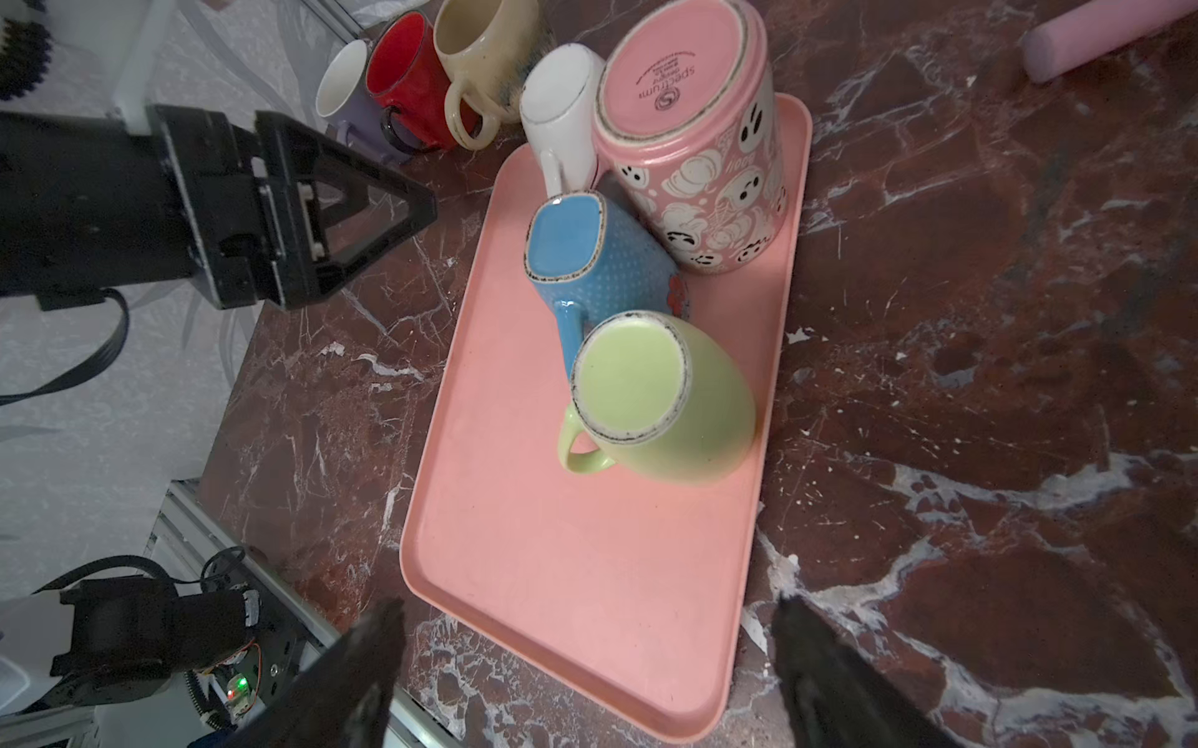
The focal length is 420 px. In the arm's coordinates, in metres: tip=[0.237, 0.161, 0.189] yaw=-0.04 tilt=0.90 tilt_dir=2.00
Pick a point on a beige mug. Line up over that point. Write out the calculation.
Beige mug: at (493, 37)
Where the gripper would land: (732, 556)
Gap right in the picture ≈ -0.129 m
Gap up in the picture ≈ 0.368 m
Picture right, in the arm's axes = (cos(yaw), sin(yaw)) = (cos(-0.04), sin(-0.04)) = (0.999, -0.040)
Picture up, in the arm's axes = (-sin(yaw), cos(yaw)) = (0.040, 0.999)
Move = gap right × picture right + gap up × picture up = -0.129 × (0.999, -0.040) + 0.368 × (0.040, 0.999) = (-0.114, 0.373) m
Target = tip + move = (0.237, 0.161) + (-0.114, 0.373) = (0.123, 0.534) m
Length of the move = √((-0.114)² + 0.373²) = 0.390 m
Already lined up (within 0.02 m)? 0.390 ≥ 0.02, so no
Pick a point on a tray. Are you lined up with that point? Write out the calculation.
Tray: at (596, 570)
Where the gripper would land: (732, 556)
Gap right in the picture ≈ -0.089 m
Gap up in the picture ≈ -0.010 m
Picture right, in the arm's axes = (cos(yaw), sin(yaw)) = (cos(-0.04), sin(-0.04)) = (0.999, -0.040)
Picture up, in the arm's axes = (-sin(yaw), cos(yaw)) = (0.040, 0.999)
Move = gap right × picture right + gap up × picture up = -0.089 × (0.999, -0.040) + (-0.010) × (0.040, 0.999) = (-0.089, -0.006) m
Target = tip + move = (0.237, 0.161) + (-0.089, -0.006) = (0.148, 0.155) m
Length of the move = √((-0.089)² + (-0.006)²) = 0.089 m
Lined up (within 0.02 m)? 0.089 ≥ 0.02, so no
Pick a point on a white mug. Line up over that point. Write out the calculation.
White mug: at (563, 79)
Where the gripper would land: (732, 556)
Gap right in the picture ≈ -0.048 m
Gap up in the picture ≈ 0.255 m
Picture right, in the arm's axes = (cos(yaw), sin(yaw)) = (cos(-0.04), sin(-0.04)) = (0.999, -0.040)
Picture up, in the arm's axes = (-sin(yaw), cos(yaw)) = (0.040, 0.999)
Move = gap right × picture right + gap up × picture up = -0.048 × (0.999, -0.040) + 0.255 × (0.040, 0.999) = (-0.038, 0.257) m
Target = tip + move = (0.237, 0.161) + (-0.038, 0.257) = (0.199, 0.418) m
Length of the move = √((-0.038)² + 0.257²) = 0.260 m
Already lined up (within 0.02 m)? 0.260 ≥ 0.02, so no
